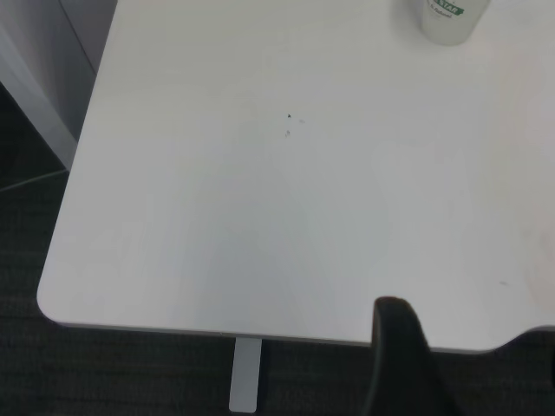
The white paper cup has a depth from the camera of 57.6 cm.
